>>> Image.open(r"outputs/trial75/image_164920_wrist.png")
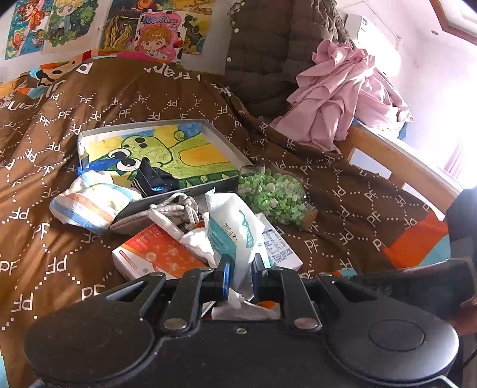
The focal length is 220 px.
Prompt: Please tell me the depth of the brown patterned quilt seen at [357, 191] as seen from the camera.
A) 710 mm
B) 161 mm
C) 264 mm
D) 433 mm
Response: D

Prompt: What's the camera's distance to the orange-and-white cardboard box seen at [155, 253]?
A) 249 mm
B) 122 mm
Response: A

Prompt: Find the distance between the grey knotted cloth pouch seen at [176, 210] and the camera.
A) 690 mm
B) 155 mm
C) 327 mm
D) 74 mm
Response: C

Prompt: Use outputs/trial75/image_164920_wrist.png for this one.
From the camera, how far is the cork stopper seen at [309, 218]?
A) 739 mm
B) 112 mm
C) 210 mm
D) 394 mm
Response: D

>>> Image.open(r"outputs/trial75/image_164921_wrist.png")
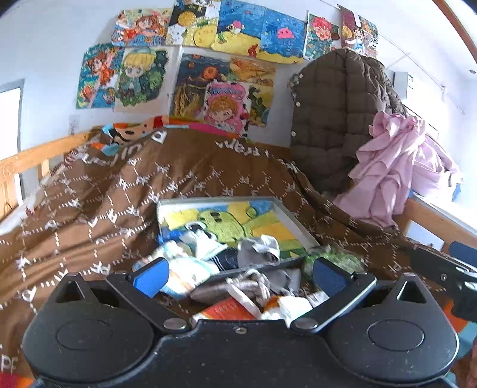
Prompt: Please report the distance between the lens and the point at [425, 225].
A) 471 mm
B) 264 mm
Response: A

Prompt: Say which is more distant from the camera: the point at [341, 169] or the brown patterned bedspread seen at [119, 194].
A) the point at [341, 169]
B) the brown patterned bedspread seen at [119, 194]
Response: A

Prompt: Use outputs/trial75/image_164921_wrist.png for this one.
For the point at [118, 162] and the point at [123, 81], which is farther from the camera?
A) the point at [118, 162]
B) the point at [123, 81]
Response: B

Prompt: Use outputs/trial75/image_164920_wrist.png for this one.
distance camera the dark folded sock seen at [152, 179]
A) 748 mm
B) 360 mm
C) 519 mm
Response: B

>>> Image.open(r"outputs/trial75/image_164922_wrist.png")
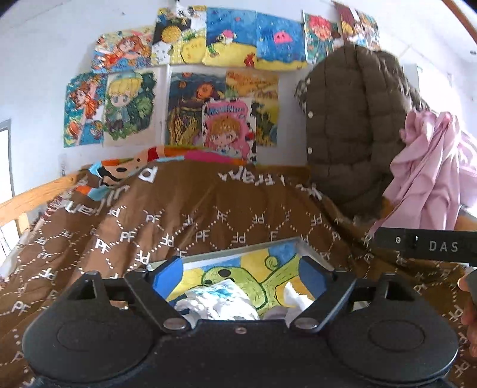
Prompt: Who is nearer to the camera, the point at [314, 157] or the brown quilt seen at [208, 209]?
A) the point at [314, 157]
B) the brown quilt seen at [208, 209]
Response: B

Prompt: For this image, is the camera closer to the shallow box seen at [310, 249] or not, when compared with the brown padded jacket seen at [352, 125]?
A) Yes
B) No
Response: A

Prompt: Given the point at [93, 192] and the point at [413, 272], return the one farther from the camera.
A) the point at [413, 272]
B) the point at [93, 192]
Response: B

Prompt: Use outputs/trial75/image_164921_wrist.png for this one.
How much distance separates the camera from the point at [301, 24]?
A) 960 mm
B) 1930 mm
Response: A

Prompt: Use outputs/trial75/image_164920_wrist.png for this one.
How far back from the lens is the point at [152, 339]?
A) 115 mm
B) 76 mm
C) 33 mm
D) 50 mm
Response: D

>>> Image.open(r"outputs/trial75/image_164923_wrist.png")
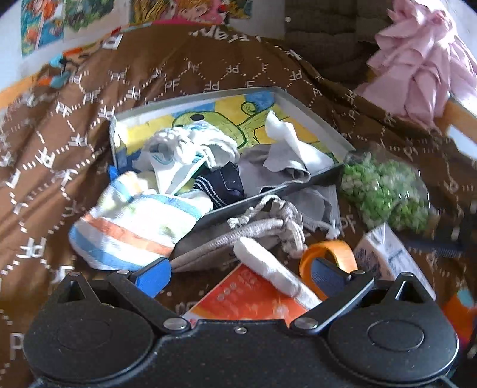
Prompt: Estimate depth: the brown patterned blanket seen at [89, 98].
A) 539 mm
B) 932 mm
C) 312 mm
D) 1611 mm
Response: C

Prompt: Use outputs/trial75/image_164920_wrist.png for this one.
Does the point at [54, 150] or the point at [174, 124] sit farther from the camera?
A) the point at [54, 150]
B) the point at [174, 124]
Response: B

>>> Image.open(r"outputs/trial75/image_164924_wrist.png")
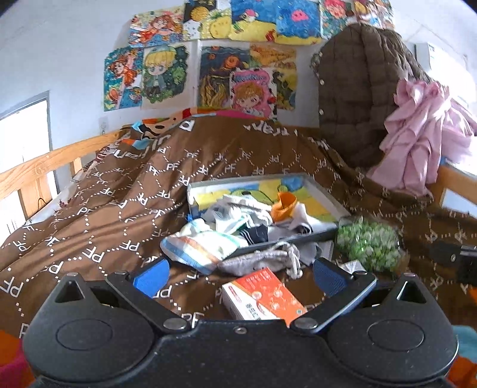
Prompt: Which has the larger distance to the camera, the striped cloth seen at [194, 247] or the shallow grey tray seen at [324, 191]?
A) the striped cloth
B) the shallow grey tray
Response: B

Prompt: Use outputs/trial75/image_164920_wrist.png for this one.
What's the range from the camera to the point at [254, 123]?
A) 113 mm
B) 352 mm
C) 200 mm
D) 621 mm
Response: D

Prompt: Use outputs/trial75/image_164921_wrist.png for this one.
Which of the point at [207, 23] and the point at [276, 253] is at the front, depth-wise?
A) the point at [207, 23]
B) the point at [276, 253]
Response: B

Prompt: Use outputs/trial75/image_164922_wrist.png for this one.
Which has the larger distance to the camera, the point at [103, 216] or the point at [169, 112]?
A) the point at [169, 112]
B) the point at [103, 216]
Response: A

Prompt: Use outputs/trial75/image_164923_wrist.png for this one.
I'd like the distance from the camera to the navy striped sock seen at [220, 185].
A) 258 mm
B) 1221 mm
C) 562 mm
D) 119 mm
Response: A

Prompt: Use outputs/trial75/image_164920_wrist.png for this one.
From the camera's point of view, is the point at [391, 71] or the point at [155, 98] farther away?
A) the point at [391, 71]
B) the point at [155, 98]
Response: A

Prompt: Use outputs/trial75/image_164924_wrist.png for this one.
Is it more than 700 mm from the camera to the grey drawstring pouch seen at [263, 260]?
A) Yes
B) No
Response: B

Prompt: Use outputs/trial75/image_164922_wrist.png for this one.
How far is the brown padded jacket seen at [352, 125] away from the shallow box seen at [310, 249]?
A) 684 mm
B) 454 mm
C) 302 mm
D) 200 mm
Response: B

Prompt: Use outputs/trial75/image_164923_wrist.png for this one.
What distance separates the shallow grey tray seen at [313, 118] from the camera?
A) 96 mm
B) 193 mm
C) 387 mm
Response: C

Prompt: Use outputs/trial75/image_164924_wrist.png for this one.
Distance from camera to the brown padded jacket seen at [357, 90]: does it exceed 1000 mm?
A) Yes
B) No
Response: B

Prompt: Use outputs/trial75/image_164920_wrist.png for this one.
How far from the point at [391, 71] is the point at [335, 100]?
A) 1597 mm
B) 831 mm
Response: A

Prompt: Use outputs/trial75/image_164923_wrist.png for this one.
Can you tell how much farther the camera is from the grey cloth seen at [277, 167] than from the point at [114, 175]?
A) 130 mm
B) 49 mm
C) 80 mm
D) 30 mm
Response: B

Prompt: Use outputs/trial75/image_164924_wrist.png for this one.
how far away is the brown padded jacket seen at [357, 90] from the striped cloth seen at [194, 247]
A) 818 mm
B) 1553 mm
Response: A

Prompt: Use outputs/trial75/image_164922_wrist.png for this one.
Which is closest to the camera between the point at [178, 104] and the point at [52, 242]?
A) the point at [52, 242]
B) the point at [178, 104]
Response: A

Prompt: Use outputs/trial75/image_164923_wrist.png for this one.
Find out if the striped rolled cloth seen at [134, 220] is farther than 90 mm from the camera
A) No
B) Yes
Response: B

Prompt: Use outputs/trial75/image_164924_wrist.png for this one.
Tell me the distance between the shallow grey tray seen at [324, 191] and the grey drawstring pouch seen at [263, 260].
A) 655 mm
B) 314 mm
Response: B

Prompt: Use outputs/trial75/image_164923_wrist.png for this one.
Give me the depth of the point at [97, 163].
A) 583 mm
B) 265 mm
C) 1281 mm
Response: B

